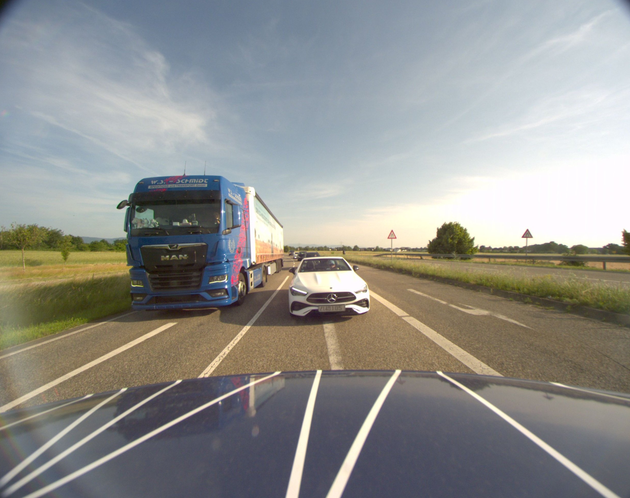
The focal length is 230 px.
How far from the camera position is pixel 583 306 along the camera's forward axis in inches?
197

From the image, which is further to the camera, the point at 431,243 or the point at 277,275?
the point at 431,243

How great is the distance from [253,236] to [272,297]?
2339 mm

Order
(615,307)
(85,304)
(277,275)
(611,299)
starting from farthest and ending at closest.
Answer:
(277,275) → (85,304) → (611,299) → (615,307)

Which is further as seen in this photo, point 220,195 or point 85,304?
point 85,304

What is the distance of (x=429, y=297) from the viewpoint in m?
7.71

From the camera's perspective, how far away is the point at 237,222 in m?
6.11

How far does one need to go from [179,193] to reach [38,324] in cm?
534

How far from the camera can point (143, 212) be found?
599 cm

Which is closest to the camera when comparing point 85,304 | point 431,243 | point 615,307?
point 615,307

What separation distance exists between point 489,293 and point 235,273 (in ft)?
26.0

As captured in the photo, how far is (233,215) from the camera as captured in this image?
6080 mm

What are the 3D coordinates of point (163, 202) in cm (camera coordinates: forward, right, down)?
(583, -371, -113)

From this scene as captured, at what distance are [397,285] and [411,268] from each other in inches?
162

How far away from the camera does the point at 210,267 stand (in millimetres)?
5582

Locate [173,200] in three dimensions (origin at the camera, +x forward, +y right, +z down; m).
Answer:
(5.79, -3.44, -1.18)

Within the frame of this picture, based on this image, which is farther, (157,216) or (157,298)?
(157,216)

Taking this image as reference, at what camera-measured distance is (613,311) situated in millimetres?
4636

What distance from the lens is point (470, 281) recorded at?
8.78 m

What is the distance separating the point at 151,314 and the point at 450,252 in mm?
34863

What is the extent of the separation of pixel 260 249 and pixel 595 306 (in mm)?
9771

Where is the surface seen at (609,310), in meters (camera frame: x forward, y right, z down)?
(4.67, 6.08, 1.28)

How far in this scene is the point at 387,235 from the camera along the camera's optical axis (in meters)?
18.5
